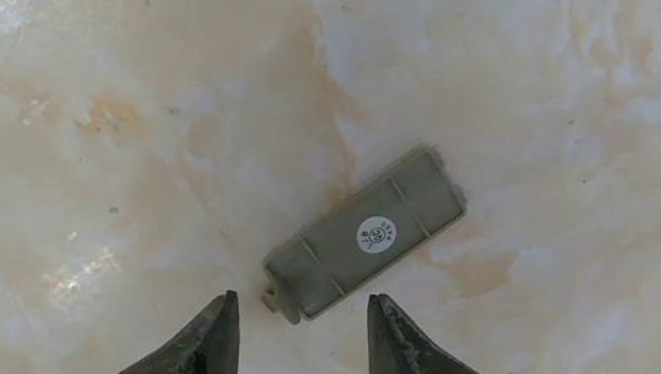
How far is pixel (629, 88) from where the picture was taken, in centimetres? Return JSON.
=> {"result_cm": 17.4}
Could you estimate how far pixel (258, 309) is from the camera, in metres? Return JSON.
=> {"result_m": 0.173}
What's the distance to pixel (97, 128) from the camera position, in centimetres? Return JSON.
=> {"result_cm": 14.9}
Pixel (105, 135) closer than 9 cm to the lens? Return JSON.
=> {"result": false}
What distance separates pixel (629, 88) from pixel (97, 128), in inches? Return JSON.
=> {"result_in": 5.6}
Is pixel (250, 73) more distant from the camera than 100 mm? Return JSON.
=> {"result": true}
